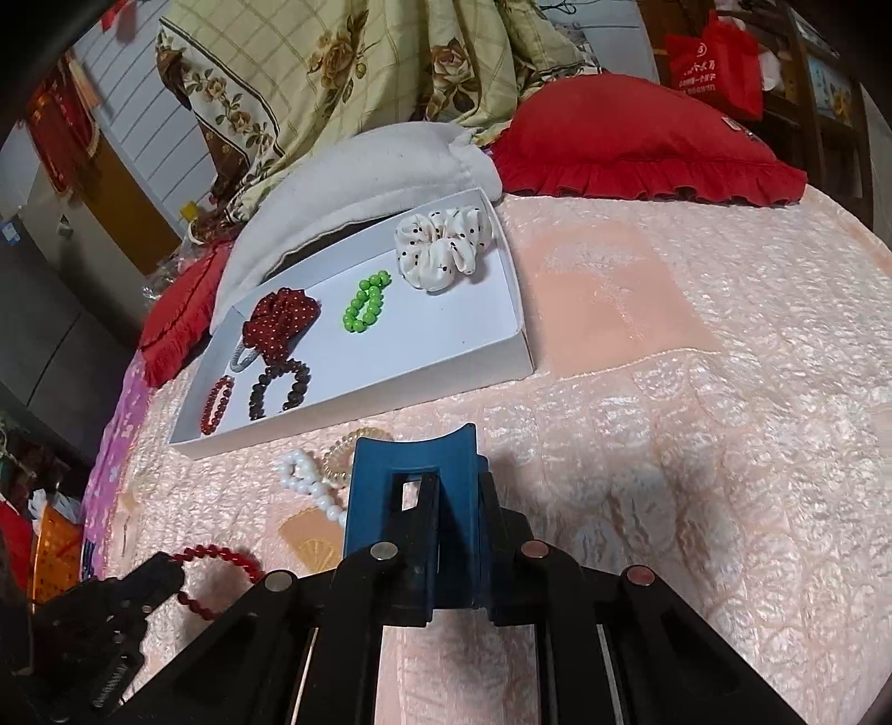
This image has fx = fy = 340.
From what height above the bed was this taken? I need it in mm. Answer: 151 millimetres.
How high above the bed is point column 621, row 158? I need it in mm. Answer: 29 millimetres.
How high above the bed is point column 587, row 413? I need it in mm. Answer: 0 millimetres.
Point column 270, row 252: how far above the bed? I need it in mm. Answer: 58 millimetres.
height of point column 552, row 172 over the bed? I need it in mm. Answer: 15 millimetres.
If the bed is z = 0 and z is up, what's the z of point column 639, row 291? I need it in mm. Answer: 0 millimetres.
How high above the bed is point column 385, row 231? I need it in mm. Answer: 22 millimetres.
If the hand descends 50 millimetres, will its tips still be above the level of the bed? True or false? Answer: False.
